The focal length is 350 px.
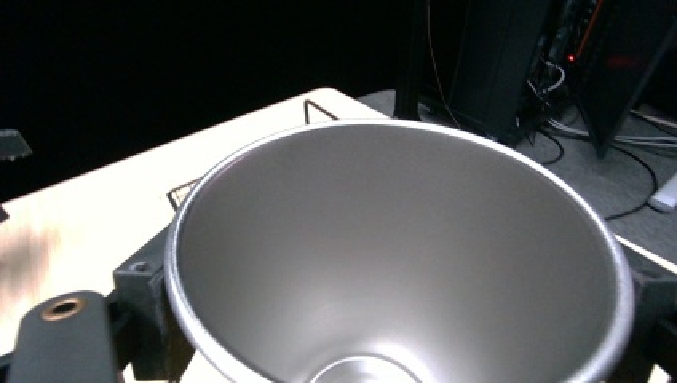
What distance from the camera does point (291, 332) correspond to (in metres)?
0.10

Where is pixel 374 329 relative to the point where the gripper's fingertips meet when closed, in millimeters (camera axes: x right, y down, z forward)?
(4, 41, 8)

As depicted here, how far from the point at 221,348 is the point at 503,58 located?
163.3cm

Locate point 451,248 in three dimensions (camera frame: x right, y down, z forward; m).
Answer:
(0.031, 0.016, 0.096)

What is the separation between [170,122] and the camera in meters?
1.07

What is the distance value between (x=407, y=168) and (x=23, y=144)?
1.272ft

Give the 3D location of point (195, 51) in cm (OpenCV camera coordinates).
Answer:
(-42.5, -41.6, 103.1)

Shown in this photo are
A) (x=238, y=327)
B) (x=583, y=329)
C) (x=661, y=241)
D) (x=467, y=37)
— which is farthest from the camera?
(x=467, y=37)

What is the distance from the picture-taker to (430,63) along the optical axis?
164.7cm

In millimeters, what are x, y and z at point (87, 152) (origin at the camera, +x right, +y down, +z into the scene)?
(-693, -107, 951)

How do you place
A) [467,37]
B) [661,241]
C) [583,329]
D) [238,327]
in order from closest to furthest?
1. [583,329]
2. [238,327]
3. [661,241]
4. [467,37]

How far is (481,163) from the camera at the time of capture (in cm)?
8.1

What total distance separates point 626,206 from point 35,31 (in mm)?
1913

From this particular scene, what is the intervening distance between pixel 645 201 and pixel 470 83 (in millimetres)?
830

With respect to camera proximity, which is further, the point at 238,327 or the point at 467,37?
the point at 467,37

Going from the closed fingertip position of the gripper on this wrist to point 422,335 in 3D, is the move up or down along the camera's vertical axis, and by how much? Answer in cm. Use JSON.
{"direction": "down", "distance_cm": 4.0}

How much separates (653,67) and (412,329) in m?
1.50

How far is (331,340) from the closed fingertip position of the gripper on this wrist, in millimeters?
45

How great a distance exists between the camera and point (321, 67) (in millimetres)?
1438

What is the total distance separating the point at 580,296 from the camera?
0.211 ft

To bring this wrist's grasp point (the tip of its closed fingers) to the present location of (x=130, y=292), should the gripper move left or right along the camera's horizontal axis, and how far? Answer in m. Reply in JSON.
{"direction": "left", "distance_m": 0.046}

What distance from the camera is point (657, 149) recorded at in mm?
1591

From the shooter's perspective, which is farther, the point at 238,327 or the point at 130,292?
the point at 238,327

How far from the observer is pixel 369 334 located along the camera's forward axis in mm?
121

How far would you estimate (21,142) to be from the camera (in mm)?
319

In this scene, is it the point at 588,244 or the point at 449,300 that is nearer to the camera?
the point at 588,244

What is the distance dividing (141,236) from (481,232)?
1.222 feet
